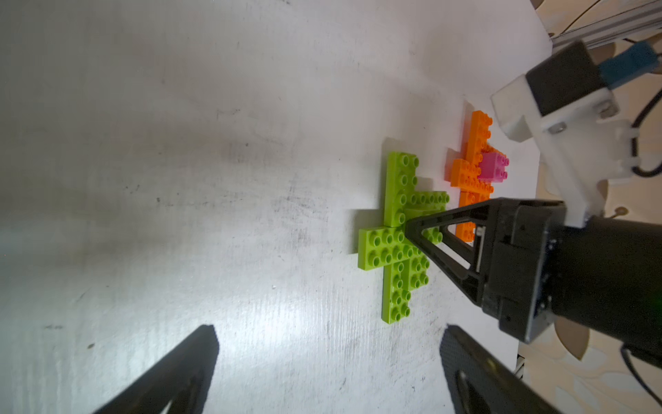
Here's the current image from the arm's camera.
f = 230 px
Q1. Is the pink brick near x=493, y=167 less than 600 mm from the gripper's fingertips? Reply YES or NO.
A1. YES.

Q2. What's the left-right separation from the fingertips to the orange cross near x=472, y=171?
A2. Right by 178 mm.

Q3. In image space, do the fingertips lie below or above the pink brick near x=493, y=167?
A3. Below.

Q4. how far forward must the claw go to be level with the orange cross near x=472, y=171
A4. 211 mm.

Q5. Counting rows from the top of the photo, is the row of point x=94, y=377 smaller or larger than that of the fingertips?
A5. Larger.

